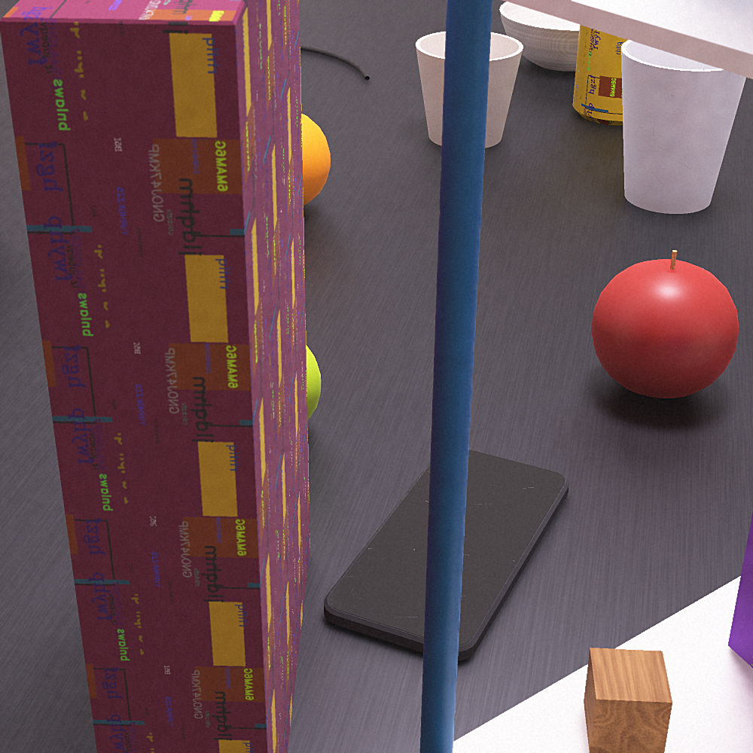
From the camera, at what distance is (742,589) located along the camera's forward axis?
531 mm

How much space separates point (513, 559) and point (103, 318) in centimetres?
29.8

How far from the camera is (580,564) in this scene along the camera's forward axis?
1.982 ft

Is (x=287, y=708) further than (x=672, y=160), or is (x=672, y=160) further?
(x=672, y=160)

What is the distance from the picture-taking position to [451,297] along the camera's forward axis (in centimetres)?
39.5

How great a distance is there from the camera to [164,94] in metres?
0.313

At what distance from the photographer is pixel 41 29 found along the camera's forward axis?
0.306 m

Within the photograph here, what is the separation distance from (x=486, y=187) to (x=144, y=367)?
67.4 centimetres

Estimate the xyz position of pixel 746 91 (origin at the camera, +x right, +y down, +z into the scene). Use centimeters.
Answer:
(33.6, -25.9, 120.0)

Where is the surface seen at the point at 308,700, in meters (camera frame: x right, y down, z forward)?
(-0.027, 0.129, 0.527)

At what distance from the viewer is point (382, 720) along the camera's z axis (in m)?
0.518

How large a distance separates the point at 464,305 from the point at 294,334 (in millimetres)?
113

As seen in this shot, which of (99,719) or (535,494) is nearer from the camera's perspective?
(99,719)

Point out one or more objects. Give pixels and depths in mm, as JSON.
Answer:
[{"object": "phone", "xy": [491, 554], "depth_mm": 596}]

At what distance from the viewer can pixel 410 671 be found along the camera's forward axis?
21.35 inches

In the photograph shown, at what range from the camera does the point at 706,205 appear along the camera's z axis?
37.97 inches

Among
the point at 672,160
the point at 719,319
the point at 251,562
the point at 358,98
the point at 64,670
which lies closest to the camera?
the point at 251,562

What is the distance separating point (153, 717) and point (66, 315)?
0.142 m
